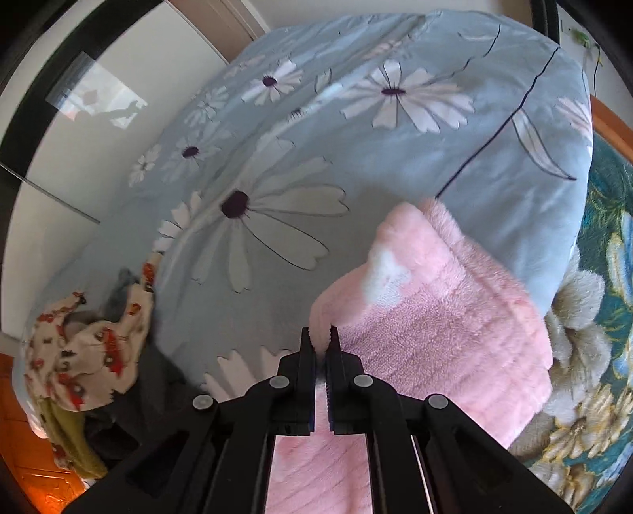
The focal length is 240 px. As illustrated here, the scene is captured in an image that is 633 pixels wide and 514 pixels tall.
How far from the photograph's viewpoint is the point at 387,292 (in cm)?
12.9

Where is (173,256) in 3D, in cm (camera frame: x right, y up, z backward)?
(-18.3, 1.9, -27.4)

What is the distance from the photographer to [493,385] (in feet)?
0.326

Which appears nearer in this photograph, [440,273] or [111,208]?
[440,273]

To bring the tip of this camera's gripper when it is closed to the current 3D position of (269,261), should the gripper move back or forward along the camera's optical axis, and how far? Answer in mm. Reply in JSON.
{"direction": "forward", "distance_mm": 77}

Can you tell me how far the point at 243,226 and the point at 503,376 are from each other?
9.74 inches

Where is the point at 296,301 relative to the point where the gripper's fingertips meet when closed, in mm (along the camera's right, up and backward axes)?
(-16, 15, -54)

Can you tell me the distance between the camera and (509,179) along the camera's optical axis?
0.427 ft

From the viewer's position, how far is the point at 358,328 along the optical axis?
0.423ft

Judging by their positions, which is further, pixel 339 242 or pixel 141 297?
pixel 141 297

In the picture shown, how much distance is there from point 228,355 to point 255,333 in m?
0.038

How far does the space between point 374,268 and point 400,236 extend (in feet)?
0.079

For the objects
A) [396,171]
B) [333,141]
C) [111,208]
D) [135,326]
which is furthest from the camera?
[111,208]

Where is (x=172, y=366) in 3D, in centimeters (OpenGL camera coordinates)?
(-15.9, -10.5, -22.3)

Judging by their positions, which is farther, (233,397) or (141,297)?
(141,297)

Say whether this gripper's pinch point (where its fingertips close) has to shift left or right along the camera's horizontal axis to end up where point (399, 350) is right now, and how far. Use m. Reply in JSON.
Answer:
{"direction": "right", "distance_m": 0.045}

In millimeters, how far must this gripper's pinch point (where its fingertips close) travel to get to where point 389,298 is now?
45

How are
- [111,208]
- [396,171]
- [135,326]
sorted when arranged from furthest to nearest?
[111,208] → [135,326] → [396,171]

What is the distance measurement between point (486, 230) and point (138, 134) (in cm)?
133.2

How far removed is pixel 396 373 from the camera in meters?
0.122

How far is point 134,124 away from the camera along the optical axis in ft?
2.450

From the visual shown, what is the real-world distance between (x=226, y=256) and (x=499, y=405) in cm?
25.5

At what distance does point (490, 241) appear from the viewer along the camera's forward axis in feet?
0.424

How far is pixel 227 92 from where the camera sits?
1.620 feet

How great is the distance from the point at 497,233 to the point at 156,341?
1.178 feet

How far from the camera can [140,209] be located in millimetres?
464

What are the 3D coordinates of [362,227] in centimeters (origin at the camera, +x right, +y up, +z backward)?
(3.5, 3.3, -17.8)
